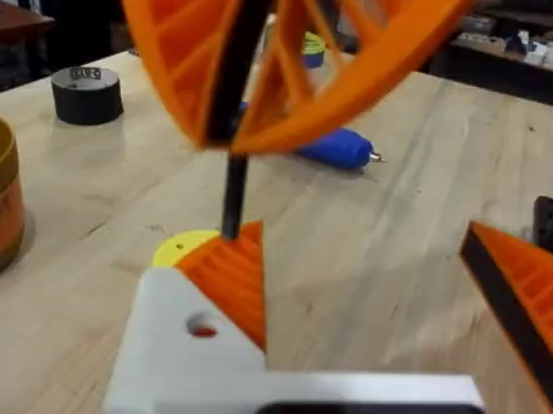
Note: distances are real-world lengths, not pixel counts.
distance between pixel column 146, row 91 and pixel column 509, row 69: 1.606 metres
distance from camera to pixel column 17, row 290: 0.355 metres
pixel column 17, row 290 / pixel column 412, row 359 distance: 0.314 metres
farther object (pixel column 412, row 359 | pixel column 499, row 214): pixel column 499, row 214
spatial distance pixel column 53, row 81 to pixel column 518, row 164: 0.636 metres
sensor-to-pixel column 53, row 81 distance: 0.576 metres
